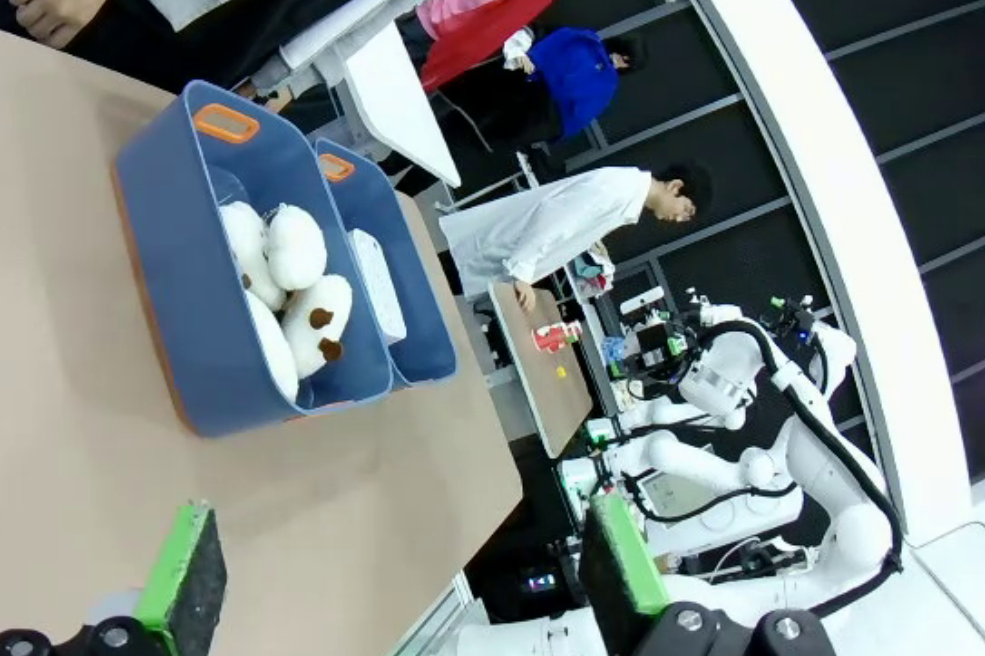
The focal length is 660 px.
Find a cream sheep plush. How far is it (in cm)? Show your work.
Position in the image: (316, 321)
Edge pixels: (286, 336), (350, 315)
Span in the image = √((350 - 286)² + (336 - 315)²) = 67 px
Actual span ≈ 5.9 cm
Distance = focal length × actual span / span in the image = 660 × 5.9 / 67 = 58.1 cm
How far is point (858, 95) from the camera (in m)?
3.49
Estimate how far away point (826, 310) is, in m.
3.90
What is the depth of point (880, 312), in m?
3.59
